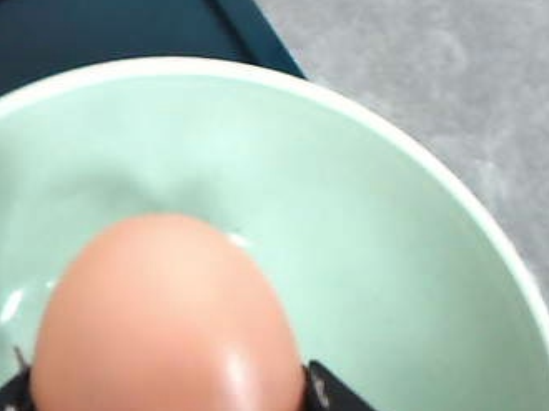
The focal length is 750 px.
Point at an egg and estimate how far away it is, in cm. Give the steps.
Pixel: (168, 375)
Edges: (35, 410), (303, 410)
Size in pixels = 303 - 35 = 268 px
Physical size: about 3.8 cm
Depth = focal length * physical size / size in pixels = 750 * 3.8 / 268 = 10.6 cm
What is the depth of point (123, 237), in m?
0.113
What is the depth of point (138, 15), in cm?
21.2
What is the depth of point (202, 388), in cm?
9.8
